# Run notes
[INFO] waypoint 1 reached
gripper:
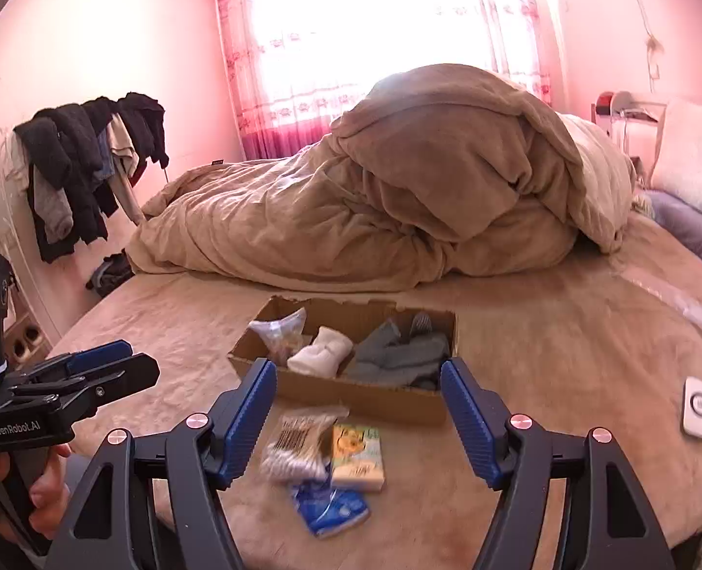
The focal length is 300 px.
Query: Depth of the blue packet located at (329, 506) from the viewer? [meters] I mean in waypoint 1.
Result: 0.213
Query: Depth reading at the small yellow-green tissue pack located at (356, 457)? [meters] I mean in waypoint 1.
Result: 0.237
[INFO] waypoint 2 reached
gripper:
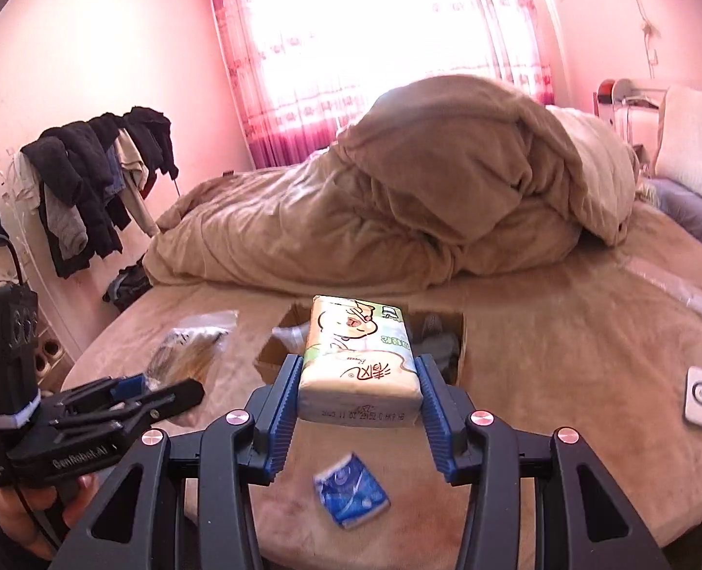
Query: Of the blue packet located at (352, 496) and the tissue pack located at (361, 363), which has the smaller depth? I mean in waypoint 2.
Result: tissue pack
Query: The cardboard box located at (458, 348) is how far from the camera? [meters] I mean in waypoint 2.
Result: 0.330
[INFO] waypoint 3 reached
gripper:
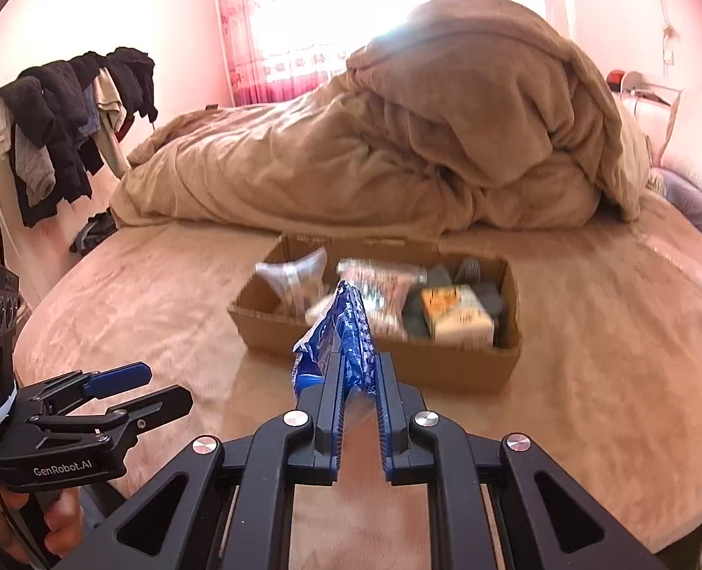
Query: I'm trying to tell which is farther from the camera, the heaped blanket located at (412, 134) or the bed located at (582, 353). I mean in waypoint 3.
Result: heaped blanket
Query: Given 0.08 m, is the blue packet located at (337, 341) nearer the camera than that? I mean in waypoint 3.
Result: Nope.
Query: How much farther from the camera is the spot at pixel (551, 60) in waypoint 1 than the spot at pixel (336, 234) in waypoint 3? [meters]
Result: 1.197
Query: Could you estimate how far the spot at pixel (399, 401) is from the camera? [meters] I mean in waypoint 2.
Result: 0.102
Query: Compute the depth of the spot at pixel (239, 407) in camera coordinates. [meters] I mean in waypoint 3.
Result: 0.248
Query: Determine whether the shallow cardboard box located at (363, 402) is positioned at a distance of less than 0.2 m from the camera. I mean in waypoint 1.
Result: Nope.
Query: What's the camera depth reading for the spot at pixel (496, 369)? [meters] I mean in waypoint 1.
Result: 0.329
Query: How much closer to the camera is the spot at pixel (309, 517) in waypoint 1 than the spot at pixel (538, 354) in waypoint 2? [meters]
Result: 0.136
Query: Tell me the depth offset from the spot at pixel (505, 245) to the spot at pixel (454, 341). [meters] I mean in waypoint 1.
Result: -0.177
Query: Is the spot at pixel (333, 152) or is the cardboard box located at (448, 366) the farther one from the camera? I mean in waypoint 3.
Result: spot at pixel (333, 152)
